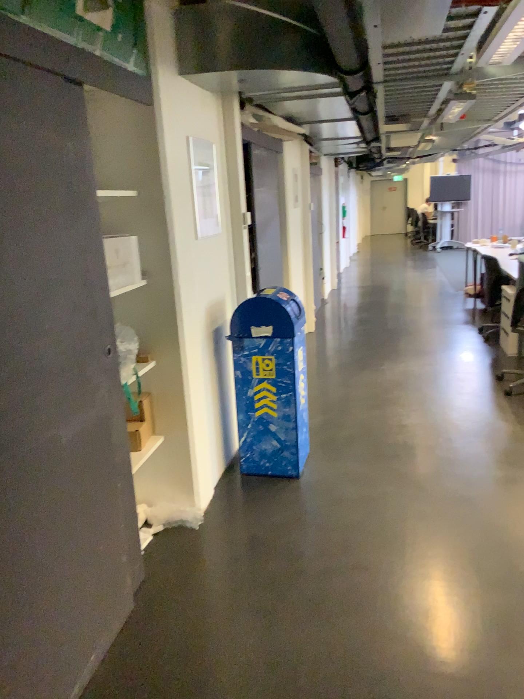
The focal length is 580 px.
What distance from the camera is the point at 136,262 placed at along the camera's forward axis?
106 inches

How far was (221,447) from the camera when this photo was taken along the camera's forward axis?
369 centimetres

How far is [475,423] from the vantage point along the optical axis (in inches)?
158

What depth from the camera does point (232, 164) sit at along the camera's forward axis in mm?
3721

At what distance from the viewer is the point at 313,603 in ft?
7.62

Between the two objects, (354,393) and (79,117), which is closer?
(79,117)

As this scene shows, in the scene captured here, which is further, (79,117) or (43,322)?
(79,117)

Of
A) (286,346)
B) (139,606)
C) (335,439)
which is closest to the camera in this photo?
(139,606)

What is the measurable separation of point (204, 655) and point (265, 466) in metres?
1.38

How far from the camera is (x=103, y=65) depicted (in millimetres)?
2074

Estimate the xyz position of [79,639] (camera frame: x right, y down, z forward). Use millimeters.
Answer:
(-616, 1008, 1969)

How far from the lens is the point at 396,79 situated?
2814mm

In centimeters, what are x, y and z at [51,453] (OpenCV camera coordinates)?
(-65, 35, 181)

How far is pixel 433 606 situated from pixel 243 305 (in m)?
1.73

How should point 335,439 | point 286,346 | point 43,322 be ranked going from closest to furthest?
1. point 43,322
2. point 286,346
3. point 335,439

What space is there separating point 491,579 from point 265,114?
3.64m

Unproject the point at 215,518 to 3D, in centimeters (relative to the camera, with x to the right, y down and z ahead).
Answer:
(-23, 92, 300)

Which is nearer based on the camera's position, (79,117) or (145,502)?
(79,117)

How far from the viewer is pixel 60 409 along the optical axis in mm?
1872

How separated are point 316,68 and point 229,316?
137 cm

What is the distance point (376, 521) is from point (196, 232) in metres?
1.78

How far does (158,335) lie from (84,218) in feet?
2.95

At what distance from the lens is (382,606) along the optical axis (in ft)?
7.49
